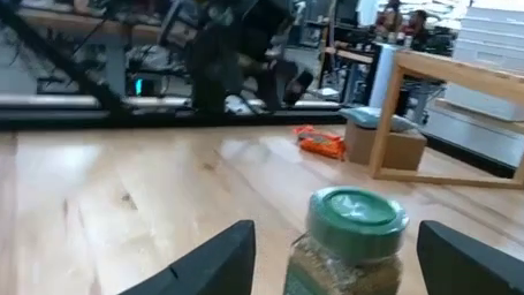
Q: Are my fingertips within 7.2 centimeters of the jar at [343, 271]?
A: yes
